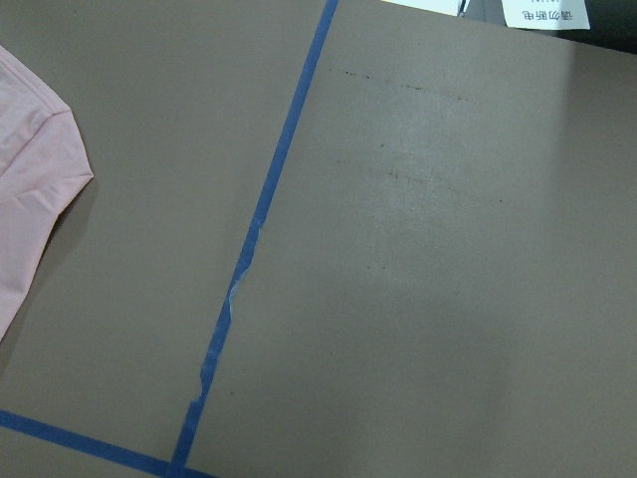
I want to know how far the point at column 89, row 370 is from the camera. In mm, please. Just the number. 324
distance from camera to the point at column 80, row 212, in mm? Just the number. 357
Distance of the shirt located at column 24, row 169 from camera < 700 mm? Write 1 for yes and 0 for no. 1
